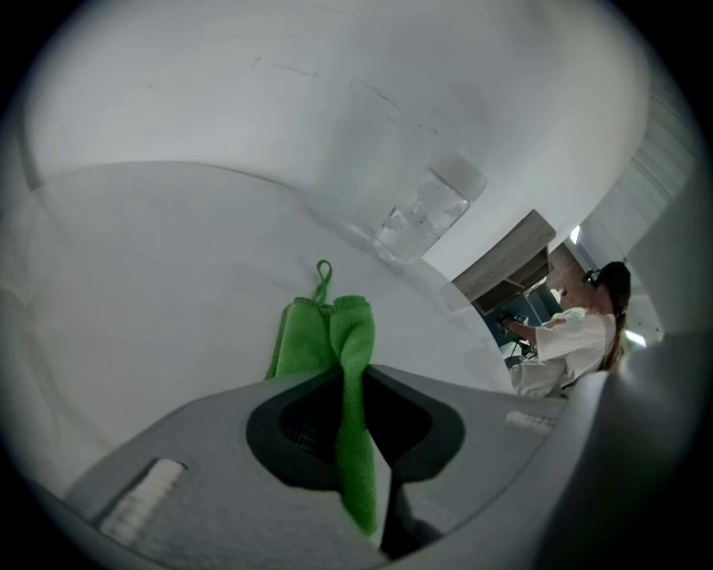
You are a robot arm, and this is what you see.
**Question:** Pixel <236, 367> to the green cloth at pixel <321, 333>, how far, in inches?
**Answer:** ~2.4 inches

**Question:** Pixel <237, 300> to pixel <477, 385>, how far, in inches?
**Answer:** ~11.1 inches

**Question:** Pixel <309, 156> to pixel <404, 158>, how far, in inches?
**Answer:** ~6.7 inches

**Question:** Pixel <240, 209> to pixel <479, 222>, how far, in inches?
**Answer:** ~23.8 inches

